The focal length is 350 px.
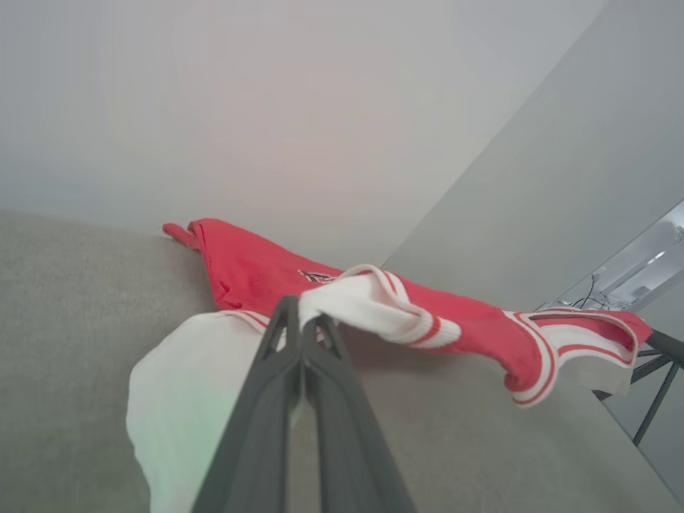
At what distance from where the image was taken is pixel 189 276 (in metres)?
0.29

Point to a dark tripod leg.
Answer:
[655, 406]

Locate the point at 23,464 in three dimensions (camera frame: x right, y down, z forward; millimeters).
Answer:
(-143, 95, 141)

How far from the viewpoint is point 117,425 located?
0.17m

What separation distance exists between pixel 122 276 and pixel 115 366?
0.259ft

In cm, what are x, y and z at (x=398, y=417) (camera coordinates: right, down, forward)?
(4.5, 13.1, 29.5)

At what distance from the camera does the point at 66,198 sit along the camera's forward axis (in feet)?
1.44

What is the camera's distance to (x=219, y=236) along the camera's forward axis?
12.77 inches

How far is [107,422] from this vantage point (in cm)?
17.3

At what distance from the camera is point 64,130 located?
376 millimetres

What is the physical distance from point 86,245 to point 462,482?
349 millimetres

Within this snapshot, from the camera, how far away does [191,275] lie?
0.950 feet

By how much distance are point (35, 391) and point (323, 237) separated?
519 millimetres

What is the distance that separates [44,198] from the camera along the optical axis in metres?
0.43

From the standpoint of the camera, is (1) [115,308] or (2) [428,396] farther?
(2) [428,396]

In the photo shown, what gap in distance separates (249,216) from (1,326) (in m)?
0.41

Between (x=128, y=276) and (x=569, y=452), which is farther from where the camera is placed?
(x=569, y=452)

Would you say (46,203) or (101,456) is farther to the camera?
(46,203)
